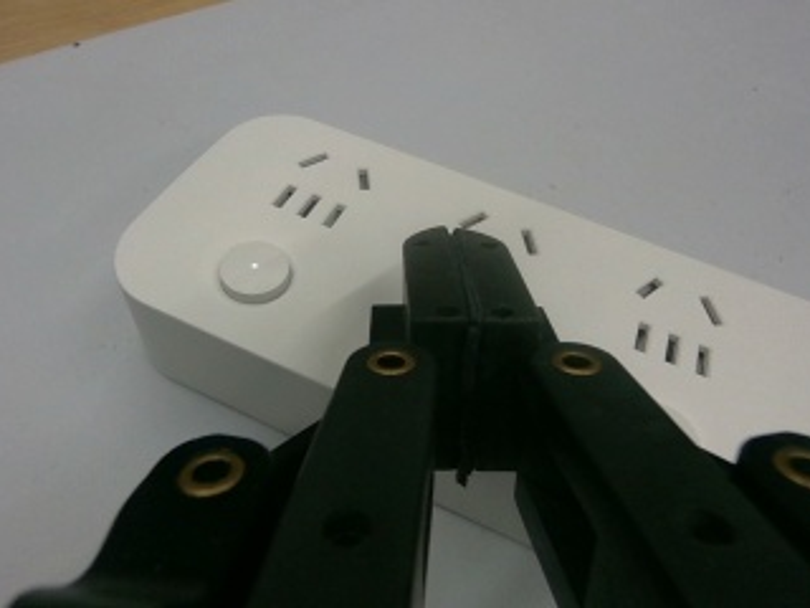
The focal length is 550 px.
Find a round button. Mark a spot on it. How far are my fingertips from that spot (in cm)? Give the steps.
Where the fingertips would meet: at (459, 314), depth ≈ 11.2 cm
Round button: at (254, 272), depth ≈ 11.5 cm
Forward = object depth − fingertip depth = 11.5 − 11.2 = 0.3 cm
Right of the fingertips ≈ -4.2 cm
Down from the fingertips ≈ -0.9 cm
Total distance = √(forward² + right² + down²) = √(0.3² + (-4.2)² + (-0.9)²) = 4.3 cm
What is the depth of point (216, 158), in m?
0.14
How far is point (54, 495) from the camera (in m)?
0.12
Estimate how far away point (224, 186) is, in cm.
13.1
